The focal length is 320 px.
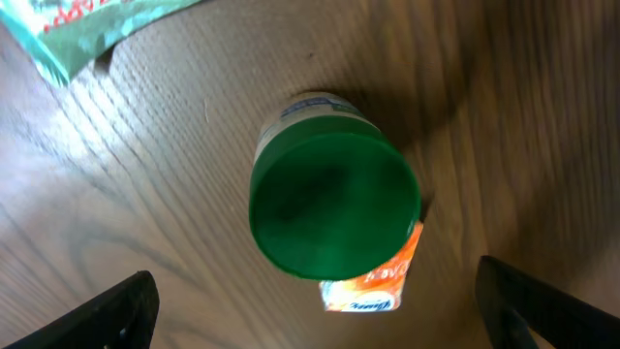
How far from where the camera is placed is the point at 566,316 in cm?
6.2

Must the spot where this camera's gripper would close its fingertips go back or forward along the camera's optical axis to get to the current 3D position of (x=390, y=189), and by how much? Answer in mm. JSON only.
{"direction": "forward", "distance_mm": 22}

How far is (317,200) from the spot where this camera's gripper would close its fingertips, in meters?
0.03

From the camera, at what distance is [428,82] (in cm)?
18.7

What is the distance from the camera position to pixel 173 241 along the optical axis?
0.22 m

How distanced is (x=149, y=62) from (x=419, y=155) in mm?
171

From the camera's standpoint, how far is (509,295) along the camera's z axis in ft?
0.26

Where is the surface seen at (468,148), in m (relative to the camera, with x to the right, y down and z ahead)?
(0.107, -0.016, 0.207)

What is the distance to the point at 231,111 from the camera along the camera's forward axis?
184 mm

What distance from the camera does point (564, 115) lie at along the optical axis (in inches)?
8.03

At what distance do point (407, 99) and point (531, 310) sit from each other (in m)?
0.14

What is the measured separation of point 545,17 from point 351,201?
0.548 feet

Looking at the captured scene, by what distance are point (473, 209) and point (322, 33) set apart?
0.534 ft

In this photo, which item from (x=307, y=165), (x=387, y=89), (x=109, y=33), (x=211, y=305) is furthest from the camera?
(x=211, y=305)

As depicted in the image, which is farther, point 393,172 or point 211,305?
point 211,305

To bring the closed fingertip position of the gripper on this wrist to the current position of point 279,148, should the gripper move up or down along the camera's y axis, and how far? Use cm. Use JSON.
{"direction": "up", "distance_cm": 4.4}

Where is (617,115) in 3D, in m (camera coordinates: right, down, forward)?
(0.206, -0.038, 0.207)

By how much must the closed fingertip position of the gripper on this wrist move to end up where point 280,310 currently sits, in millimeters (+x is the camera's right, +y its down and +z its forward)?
(-21, 75, 157)

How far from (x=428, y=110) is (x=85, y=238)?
240 millimetres

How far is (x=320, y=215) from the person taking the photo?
12.0cm

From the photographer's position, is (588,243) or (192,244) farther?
(588,243)

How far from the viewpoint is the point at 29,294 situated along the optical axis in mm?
224

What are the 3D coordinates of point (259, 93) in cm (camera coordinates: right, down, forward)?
(-2.8, -4.6, 18.2)

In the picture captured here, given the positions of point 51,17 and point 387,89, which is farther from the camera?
point 387,89

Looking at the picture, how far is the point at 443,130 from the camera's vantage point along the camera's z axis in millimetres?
200

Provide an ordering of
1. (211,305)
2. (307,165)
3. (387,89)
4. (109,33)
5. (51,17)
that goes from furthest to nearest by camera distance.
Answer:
(211,305)
(387,89)
(109,33)
(51,17)
(307,165)

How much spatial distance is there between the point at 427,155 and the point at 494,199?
0.07 meters
